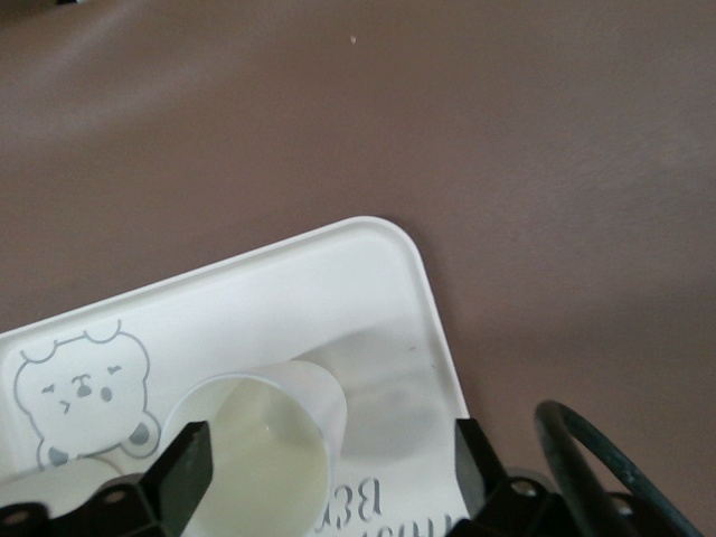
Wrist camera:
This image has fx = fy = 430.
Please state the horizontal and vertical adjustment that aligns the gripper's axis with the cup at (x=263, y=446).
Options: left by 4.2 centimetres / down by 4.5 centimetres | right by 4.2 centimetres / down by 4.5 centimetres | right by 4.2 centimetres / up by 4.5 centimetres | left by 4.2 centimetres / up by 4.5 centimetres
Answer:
left by 4.2 centimetres / down by 4.5 centimetres
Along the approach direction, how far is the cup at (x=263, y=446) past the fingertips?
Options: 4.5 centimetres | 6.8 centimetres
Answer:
6.8 centimetres
